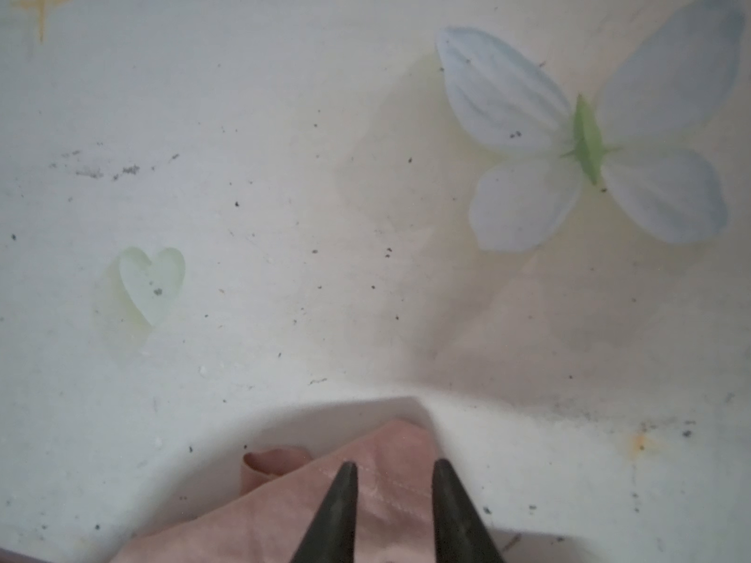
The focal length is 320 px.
[request] gripper cam: up or down to line up with the dusty-pink garment at pixel (251,530)?
[reply] It has to go down to point at the dusty-pink garment at pixel (251,530).
[request] Compute the lateral displacement of the dusty-pink garment at pixel (251,530) from the center of the fingertips.
[reply] About 0.059 m left.
[request] How far forward of the tool tip is the dusty-pink garment at pixel (251,530), along the tool axis?
[reply] The dusty-pink garment at pixel (251,530) is 0.015 m ahead.
